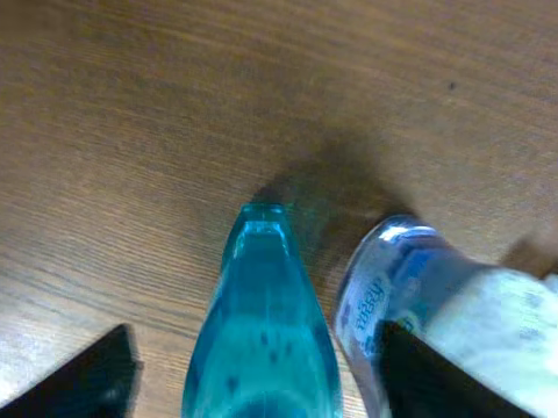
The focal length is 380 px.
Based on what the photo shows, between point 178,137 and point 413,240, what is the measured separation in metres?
0.131

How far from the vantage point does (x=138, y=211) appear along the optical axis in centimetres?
20.8

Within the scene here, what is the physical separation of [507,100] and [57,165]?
9.76 inches

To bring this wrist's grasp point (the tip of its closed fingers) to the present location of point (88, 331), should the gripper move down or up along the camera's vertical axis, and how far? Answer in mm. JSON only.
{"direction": "down", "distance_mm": 39}

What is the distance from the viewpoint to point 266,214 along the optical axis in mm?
204

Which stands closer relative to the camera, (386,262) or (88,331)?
(386,262)

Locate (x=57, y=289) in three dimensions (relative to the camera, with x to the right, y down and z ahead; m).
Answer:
(-0.130, 0.047, 0.213)

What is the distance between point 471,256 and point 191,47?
19.4cm

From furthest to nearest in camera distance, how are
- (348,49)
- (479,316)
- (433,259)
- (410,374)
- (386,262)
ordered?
1. (348,49)
2. (386,262)
3. (433,259)
4. (479,316)
5. (410,374)

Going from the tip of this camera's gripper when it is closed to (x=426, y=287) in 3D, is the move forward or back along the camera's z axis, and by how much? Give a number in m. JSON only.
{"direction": "forward", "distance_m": 0.045}

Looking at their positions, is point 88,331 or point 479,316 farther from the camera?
point 88,331

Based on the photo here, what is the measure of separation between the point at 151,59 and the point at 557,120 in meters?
0.221

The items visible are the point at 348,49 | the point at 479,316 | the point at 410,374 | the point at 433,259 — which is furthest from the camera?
the point at 348,49

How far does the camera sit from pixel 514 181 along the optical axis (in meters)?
0.216

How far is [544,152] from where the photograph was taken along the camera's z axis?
0.702 ft

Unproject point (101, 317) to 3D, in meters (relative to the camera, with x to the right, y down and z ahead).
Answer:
(-0.105, 0.064, 0.217)

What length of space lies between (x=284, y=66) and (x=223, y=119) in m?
0.042

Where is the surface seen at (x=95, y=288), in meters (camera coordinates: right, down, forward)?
(-0.107, 0.046, 0.214)

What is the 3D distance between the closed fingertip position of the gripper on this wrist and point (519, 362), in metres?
0.076

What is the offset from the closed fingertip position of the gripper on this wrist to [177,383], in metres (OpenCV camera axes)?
(-0.057, 0.073, 0.131)

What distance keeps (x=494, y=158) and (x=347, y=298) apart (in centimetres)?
11.3

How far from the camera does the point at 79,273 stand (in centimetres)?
21.2

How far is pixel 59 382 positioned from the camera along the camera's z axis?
0.204 feet

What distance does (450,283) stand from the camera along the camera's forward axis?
130 mm

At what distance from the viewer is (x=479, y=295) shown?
121 millimetres

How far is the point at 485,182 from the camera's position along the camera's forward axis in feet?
0.705

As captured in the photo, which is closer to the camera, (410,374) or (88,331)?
(410,374)
